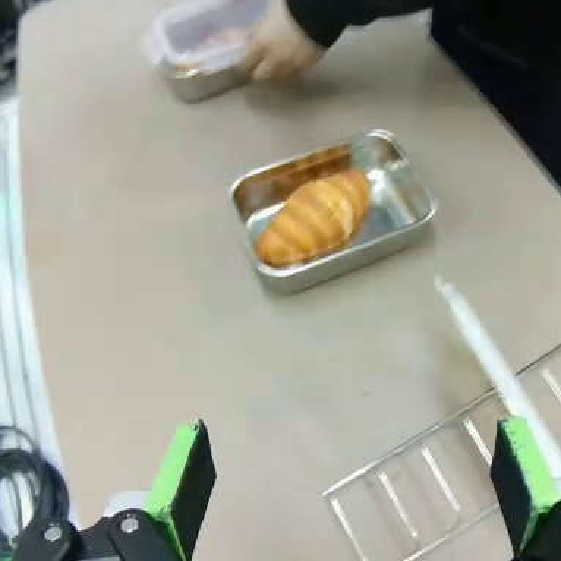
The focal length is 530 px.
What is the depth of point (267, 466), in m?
0.443
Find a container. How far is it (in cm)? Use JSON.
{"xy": [399, 194], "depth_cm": 57.4}
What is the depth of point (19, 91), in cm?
71.2
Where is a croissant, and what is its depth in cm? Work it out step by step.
Location: (321, 216)
Opposite edges: (259, 237), (368, 201)
Apparent size = √((368 − 259)² + (237 − 201)²) = 115 px
True size ≈ 11.8 cm
Distance from the camera = focal length × true size / apparent size = 530 × 11.8 / 115 = 54.4 cm
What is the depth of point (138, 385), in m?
0.483
